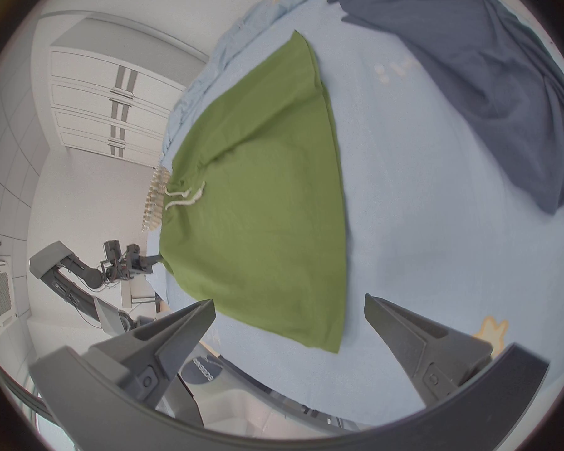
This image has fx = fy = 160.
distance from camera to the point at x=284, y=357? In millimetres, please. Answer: 140 millimetres
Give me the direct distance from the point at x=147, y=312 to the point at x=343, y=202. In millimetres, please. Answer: 4020 millimetres
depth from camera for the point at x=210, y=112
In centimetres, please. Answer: 29.4 centimetres
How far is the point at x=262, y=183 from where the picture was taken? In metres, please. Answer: 0.191 metres
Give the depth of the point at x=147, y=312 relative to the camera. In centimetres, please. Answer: 244.6 centimetres
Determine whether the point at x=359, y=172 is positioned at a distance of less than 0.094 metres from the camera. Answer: Nope
